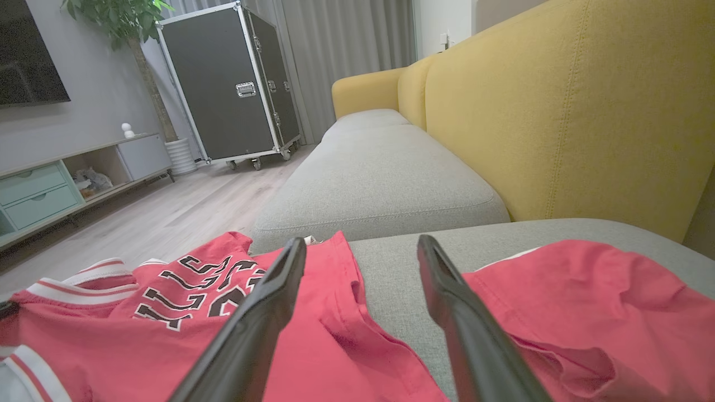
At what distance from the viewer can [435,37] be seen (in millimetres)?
2199

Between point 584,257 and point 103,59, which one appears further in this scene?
point 103,59

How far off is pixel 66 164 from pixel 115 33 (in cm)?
138.2

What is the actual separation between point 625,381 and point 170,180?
347.2cm

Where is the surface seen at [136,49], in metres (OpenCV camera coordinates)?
(-2.154, -1.695, 2.581)

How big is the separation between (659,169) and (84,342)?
78.0 cm

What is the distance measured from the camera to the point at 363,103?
256.6 cm

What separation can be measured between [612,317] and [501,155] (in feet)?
1.656

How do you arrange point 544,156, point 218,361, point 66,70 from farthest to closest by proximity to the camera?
point 66,70 > point 544,156 > point 218,361

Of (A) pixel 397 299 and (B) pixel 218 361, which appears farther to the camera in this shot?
(A) pixel 397 299

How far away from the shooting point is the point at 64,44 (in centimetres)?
207.5

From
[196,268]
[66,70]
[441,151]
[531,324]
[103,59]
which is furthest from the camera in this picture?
[103,59]

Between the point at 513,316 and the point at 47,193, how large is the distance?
99.23 inches

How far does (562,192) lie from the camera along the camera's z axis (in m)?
0.476

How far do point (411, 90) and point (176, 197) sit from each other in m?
1.965

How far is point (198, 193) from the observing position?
2200 mm

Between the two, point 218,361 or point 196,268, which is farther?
point 196,268

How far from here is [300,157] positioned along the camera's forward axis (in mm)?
2842

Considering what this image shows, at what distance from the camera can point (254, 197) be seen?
1.896 m

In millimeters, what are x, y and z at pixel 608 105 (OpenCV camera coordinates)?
(377, -178, 398)

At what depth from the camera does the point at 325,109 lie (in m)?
3.411

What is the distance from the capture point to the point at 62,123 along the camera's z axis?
204.4 centimetres

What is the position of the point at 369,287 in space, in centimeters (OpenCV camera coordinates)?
(1.2, 6.6, 28.5)
